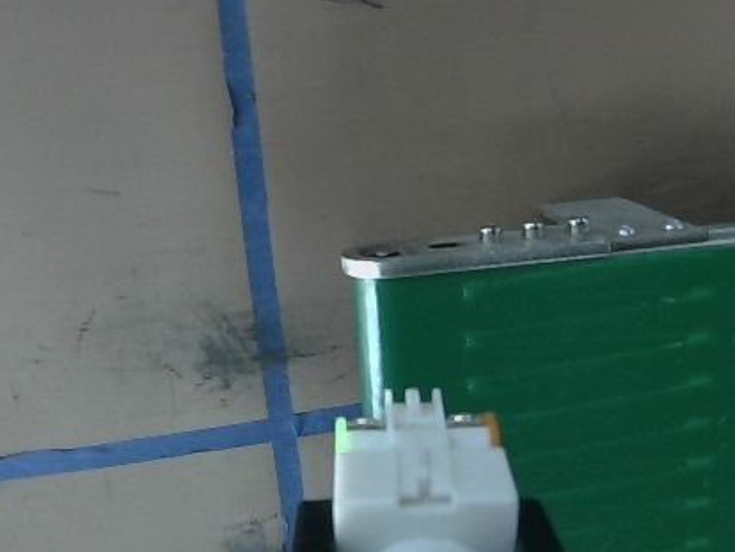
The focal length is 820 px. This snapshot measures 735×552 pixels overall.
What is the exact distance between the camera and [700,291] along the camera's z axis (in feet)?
0.866

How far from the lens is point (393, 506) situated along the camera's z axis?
0.143 m

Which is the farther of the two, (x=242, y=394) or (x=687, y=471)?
(x=242, y=394)

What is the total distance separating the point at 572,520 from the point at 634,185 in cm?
13.4

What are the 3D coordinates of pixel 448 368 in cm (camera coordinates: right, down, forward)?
(2.5, 2.9, 26.0)

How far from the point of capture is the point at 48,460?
0.326m

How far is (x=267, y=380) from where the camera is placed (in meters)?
0.329

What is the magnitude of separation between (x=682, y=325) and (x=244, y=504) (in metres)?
0.186

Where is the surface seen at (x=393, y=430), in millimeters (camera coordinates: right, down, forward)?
(5, 30, 162)

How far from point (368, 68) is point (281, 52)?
0.033m

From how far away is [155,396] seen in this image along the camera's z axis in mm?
325

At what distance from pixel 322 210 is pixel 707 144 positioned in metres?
0.156

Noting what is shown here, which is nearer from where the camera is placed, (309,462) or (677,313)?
(677,313)

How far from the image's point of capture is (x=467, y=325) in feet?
0.843

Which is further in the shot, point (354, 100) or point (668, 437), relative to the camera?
point (354, 100)

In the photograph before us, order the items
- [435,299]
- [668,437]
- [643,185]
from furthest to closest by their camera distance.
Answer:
[643,185]
[668,437]
[435,299]

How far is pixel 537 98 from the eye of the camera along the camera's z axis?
315 mm

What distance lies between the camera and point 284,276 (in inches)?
12.59

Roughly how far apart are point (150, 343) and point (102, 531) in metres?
0.083

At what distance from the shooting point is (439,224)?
322 mm

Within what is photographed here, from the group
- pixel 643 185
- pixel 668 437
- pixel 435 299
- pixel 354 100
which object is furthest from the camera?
pixel 643 185

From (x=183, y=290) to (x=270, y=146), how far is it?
6.5cm

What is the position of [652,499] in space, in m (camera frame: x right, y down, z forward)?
(0.095, 0.075, 0.279)
